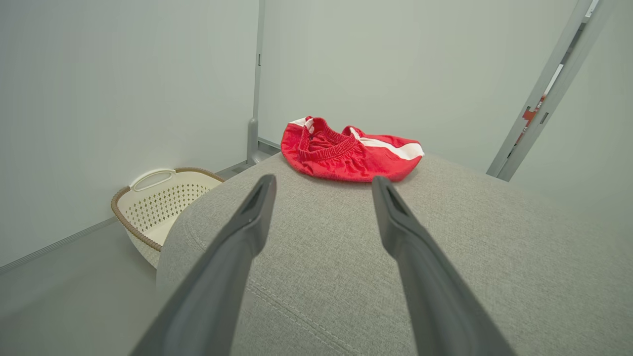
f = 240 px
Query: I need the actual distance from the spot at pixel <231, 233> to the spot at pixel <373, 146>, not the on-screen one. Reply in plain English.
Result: distance from the spot at pixel <231, 233> to the spot at pixel <373, 146> is roughly 368 mm
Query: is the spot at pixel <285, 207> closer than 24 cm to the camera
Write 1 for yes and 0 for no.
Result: 0
